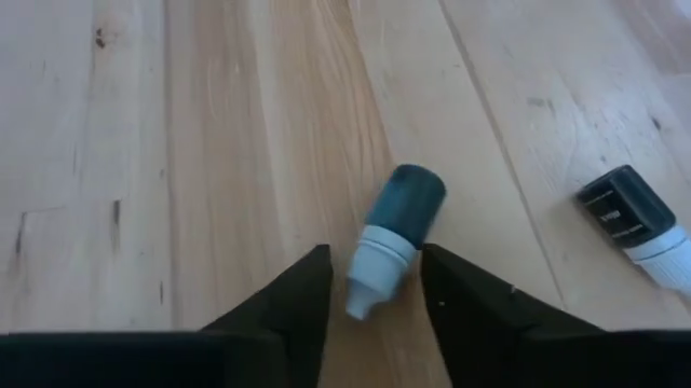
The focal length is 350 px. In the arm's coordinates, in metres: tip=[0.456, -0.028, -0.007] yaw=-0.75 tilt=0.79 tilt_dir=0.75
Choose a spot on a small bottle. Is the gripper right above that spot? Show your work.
Small bottle: at (391, 239)
Spot straight below the gripper: (380, 258)
Error right in the image ~ 0.001 m
Error up in the image ~ 0.001 m
Image right, in the arm's axes = (cos(yaw), sin(yaw)) = (cos(-0.75), sin(-0.75)) = (0.732, -0.682)
Image up, in the arm's axes = (-sin(yaw), cos(yaw)) = (0.682, 0.732)
Move = error right * image right + error up * image up = 0.001 * (0.732, -0.682) + 0.001 * (0.682, 0.732) = (0.001, 0.000) m
Target = tip + move = (0.456, -0.028) + (0.001, 0.000) = (0.457, -0.028) m
Distance to move = sqrt(0.001**2 + 0.000**2) = 0.001 m
Lined up (within 0.02 m)? 0.001 < 0.02, so yes
